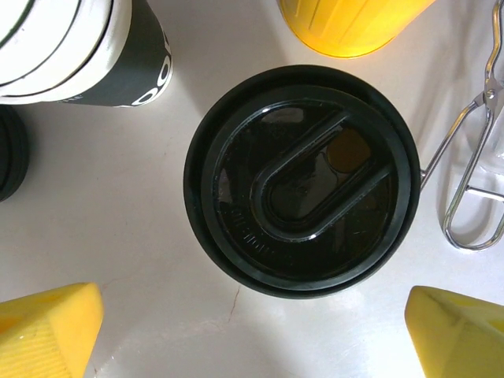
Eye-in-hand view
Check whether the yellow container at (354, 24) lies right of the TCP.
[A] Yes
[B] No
A
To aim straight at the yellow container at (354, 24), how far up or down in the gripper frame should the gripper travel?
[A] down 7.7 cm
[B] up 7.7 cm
B
